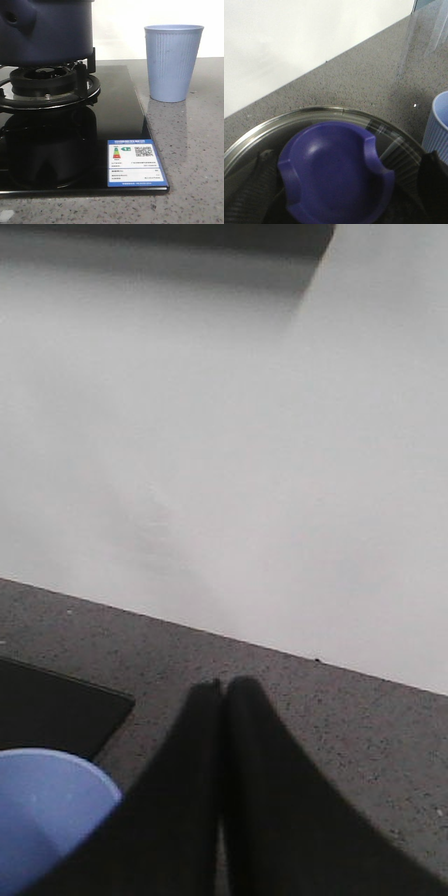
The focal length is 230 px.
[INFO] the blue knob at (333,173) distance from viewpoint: 131 millimeters
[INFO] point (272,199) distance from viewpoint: 108 millimeters
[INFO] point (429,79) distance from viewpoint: 466 millimeters
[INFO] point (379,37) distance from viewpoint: 558 millimeters
